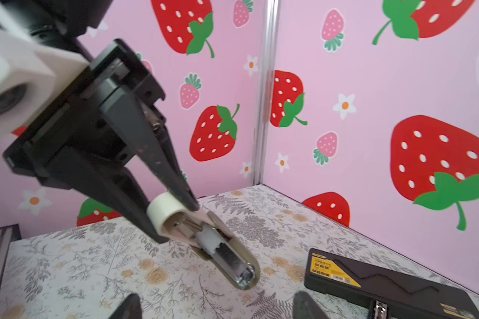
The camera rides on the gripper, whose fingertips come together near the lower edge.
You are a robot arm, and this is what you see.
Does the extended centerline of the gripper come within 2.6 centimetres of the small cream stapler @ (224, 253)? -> no
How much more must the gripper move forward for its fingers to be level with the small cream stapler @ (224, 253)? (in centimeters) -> 8.0 centimetres
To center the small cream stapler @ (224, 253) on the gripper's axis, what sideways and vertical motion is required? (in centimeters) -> 0.7 centimetres right, 5.4 centimetres down
